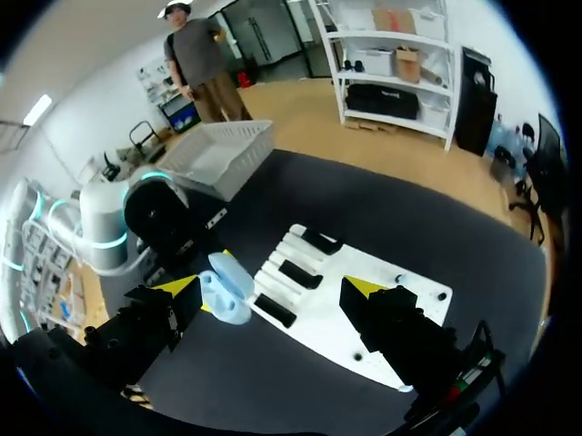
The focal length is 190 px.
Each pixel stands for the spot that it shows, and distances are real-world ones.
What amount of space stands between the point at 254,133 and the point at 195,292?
0.495 metres

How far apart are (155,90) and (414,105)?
166.37 inches

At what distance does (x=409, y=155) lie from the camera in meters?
1.282

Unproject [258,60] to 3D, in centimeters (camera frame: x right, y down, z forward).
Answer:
(-40.9, -312.1, 302.8)

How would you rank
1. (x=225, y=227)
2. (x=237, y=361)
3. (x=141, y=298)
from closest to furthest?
(x=141, y=298)
(x=237, y=361)
(x=225, y=227)

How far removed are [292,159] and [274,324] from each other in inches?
14.31

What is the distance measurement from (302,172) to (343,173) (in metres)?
0.091

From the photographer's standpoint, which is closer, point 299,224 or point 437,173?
point 299,224

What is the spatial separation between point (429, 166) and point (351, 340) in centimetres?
155.6

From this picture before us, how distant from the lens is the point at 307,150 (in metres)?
1.667

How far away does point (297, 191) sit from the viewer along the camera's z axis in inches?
15.29

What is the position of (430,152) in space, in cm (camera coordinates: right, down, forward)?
(132.0, -52.4, 122.8)

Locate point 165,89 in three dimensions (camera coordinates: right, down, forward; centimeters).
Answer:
(-229.9, -249.3, 280.1)

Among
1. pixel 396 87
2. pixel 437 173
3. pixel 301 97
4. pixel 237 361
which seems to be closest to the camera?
pixel 237 361

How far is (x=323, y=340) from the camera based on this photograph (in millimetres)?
210

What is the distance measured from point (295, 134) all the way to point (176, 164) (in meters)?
1.540

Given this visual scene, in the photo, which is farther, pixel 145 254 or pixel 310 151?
pixel 310 151

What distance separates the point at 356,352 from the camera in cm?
18.6

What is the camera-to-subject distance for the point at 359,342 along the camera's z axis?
19.3 cm

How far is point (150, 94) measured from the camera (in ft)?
8.737

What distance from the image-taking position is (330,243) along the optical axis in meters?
0.271

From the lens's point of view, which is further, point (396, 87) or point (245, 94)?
point (245, 94)

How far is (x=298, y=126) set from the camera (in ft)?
6.413
